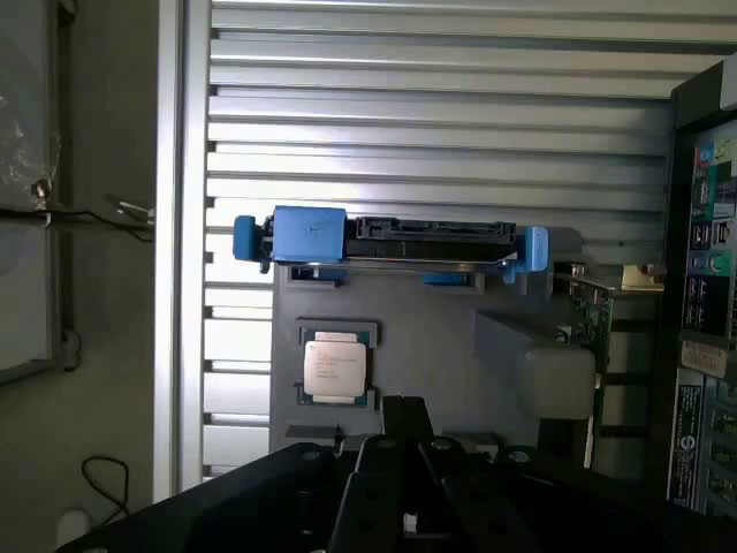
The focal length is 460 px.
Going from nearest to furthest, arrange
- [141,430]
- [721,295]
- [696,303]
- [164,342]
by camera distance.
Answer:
[721,295] → [696,303] → [164,342] → [141,430]

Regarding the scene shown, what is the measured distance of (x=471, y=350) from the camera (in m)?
0.322

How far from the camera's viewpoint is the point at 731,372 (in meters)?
0.263

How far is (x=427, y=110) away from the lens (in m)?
0.325

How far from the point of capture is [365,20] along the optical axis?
324 mm

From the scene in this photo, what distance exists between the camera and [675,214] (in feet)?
0.993

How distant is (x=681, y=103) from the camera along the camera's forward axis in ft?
0.970

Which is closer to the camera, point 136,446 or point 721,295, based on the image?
point 721,295

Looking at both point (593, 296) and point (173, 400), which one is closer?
point (593, 296)

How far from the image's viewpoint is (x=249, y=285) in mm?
334

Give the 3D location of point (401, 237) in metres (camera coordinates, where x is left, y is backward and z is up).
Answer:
(-0.013, -0.172, 0.017)

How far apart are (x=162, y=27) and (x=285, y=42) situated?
0.089 metres

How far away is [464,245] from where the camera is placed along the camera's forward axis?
0.172 meters

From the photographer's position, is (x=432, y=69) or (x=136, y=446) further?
(x=136, y=446)

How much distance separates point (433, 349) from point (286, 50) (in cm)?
24.1

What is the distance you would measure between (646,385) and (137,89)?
4.229ft

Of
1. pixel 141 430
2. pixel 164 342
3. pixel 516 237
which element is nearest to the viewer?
pixel 516 237

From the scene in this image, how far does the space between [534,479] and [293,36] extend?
1.090ft

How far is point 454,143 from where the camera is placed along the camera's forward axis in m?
0.326

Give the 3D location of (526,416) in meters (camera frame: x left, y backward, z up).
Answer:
(-0.114, -0.322, -0.096)

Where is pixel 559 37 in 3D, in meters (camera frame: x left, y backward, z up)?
(-0.137, -0.321, 0.175)

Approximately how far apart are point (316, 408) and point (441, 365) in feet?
0.312

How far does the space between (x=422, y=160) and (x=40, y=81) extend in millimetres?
1195
